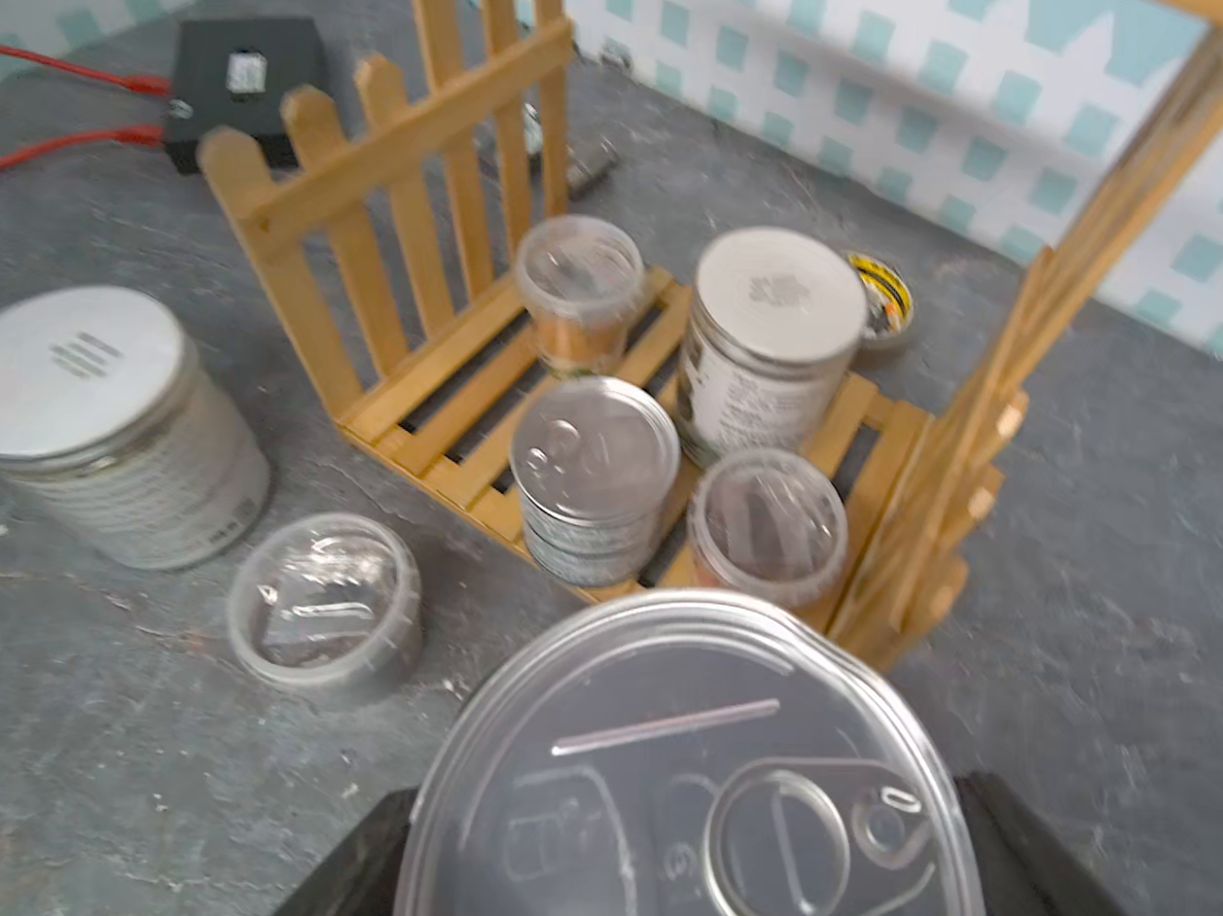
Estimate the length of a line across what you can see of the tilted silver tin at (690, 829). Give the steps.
Physical size ≈ 7.0 cm
Opposite edges: (409, 829), (967, 829)
Apparent size = 967 - 409 = 558 px
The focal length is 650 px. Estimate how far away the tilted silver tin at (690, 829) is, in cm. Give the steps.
Distance from the camera = focal length * physical size / apparent size = 650 * 7.0 / 558 = 8.2 cm
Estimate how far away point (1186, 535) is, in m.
0.425
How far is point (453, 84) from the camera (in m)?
0.318
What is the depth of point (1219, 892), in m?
0.312
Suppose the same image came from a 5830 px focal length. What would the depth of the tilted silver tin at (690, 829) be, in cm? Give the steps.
Distance from the camera = focal length * physical size / apparent size = 5830 * 7.0 / 558 = 73.1 cm
